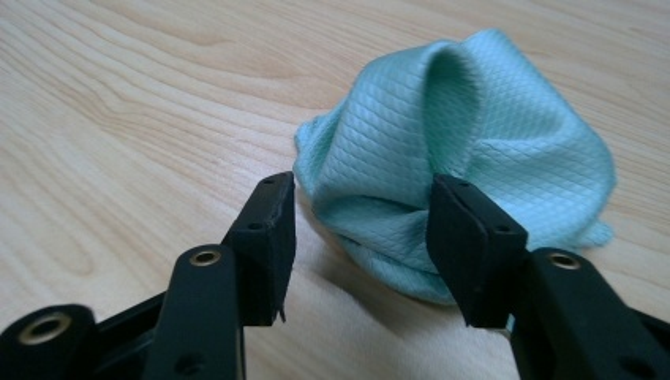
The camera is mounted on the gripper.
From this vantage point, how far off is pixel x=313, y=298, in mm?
Around 122 mm.
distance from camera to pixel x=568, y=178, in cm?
I'd estimate 9.9 cm.
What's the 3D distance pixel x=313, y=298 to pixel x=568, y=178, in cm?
Best guess: 8.9 cm.
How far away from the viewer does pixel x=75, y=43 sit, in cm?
Somewhere near 19.0 cm.
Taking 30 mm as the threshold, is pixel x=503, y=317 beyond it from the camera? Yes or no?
Yes
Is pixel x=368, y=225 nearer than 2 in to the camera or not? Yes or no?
No
